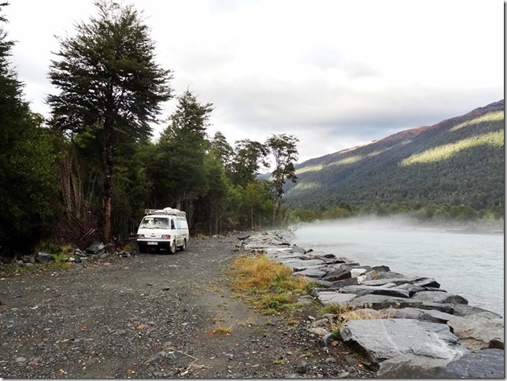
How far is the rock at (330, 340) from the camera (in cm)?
472.7
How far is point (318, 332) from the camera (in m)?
5.113
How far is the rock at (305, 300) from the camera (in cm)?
719.5
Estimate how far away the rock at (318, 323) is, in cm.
547.1
